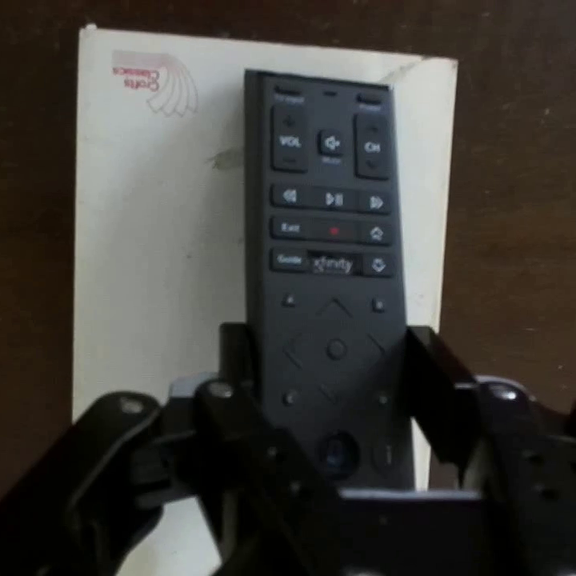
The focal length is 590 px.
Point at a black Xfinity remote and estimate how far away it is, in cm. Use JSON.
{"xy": [328, 281], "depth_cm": 16.1}
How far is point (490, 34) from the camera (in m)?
0.204
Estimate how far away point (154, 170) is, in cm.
19.0
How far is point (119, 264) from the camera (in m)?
0.193
